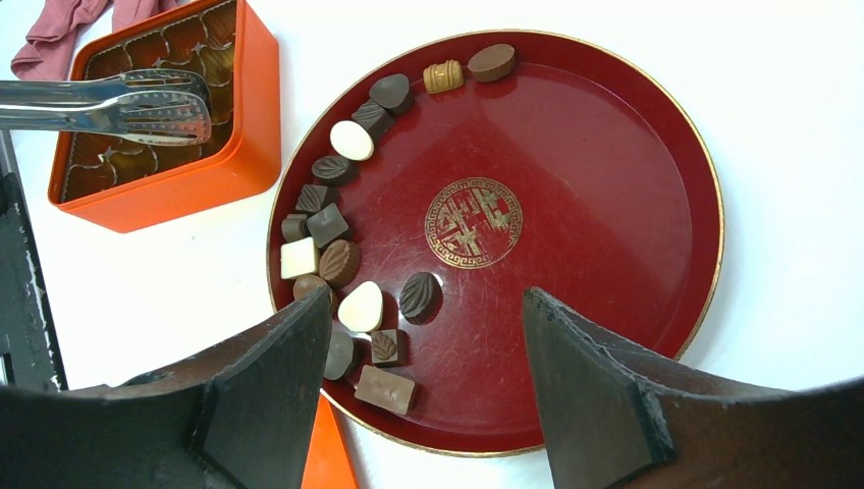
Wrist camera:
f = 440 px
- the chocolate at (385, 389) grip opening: 0.8 inches
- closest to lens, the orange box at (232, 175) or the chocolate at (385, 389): the chocolate
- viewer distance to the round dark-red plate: 12.2 inches
